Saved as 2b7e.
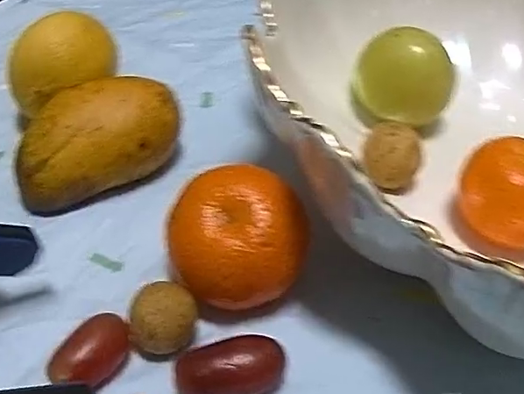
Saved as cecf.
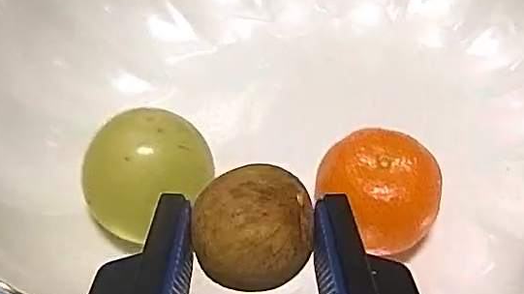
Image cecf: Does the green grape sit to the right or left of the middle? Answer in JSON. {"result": "left"}
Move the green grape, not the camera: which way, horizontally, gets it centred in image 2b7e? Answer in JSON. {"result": "left"}
